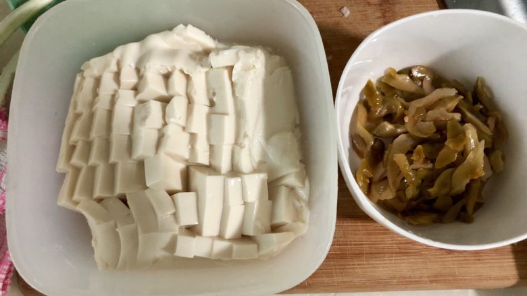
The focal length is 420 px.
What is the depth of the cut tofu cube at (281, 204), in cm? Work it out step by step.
Opposite edges: (279, 185), (284, 225)
Real size ≈ 2.1 cm
Apparent size = sqrt((284 - 279)^2 + (225 - 185)^2) = 40 px
Depth = focal length * real size / apparent size = 420 * 2.1 / 40 = 22.1 cm
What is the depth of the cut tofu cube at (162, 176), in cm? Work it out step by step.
Opposite edges: (144, 173), (186, 173)
Real size ≈ 2.1 cm
Apparent size = 186 - 144 = 42 px
Depth = focal length * real size / apparent size = 420 * 2.1 / 42 = 21.0 cm
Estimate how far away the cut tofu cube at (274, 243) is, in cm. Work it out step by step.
Opposite edges: (257, 247), (295, 237)
Real size ≈ 2.0 cm
Apparent size = sqrt((295 - 257)^2 + (247 - 237)^2) = 39 px
Depth = focal length * real size / apparent size = 420 * 2.0 / 39 = 21.5 cm
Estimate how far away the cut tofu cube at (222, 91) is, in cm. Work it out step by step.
Opposite edges: (217, 68), (222, 114)
Real size ≈ 2.6 cm
Apparent size = sqrt((222 - 217)^2 + (114 - 68)^2) = 46 px
Depth = focal length * real size / apparent size = 420 * 2.6 / 46 = 23.7 cm
